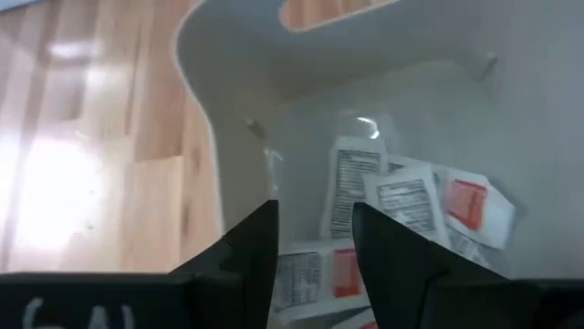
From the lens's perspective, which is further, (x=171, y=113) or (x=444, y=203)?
(x=171, y=113)

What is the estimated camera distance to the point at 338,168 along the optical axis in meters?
0.157

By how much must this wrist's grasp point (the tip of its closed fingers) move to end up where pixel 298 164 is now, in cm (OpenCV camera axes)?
(-0.7, -2.0, 5.8)

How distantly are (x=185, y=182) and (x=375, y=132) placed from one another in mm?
119

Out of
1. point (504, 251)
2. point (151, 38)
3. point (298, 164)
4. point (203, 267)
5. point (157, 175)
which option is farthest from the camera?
point (151, 38)

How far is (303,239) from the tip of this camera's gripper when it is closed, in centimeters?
4.8

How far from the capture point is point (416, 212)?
142 mm

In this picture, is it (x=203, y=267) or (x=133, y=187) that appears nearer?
(x=203, y=267)

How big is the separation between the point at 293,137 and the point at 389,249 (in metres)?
0.107

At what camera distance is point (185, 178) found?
0.188 metres

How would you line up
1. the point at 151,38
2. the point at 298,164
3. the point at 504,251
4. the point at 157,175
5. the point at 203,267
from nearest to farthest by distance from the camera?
the point at 203,267
the point at 504,251
the point at 298,164
the point at 157,175
the point at 151,38

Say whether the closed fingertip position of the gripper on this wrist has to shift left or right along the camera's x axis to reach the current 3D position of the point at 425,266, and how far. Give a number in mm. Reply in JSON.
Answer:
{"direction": "right", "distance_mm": 18}

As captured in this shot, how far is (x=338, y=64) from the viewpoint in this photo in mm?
159

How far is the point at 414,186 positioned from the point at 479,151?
3.7 cm

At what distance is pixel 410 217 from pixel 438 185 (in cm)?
2.2

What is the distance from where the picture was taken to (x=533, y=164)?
0.134 meters

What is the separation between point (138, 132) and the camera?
20.8 centimetres

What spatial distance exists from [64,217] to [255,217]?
0.188m

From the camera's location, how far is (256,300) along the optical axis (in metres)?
0.067

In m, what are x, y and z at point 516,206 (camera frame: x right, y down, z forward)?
(0.103, 0.018, 0.135)

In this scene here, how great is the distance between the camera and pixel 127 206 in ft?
0.634

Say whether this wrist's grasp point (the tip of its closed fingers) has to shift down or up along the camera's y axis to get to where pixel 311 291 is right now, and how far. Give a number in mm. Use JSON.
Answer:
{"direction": "down", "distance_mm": 40}

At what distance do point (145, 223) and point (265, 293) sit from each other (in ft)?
0.454

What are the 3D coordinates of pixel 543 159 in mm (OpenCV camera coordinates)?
(112, -3, 131)

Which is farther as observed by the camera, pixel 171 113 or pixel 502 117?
pixel 171 113

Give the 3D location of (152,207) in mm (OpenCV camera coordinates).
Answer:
(-90, 26, 188)

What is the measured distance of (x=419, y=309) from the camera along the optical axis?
2.49 inches
